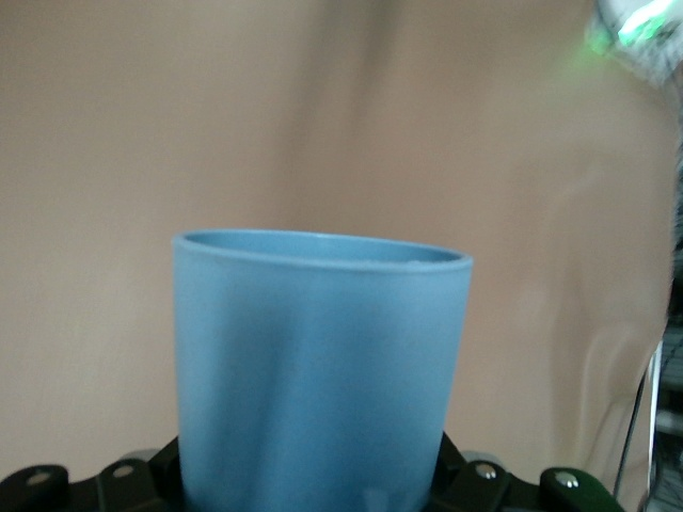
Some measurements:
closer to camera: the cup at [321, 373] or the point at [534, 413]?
the cup at [321, 373]

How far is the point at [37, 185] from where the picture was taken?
43.2 centimetres

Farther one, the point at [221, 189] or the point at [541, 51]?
the point at [541, 51]

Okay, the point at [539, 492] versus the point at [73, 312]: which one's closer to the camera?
the point at [539, 492]

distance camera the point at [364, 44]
58.3 centimetres

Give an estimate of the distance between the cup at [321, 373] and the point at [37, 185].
48.0 centimetres

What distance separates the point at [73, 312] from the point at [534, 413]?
61.4 centimetres

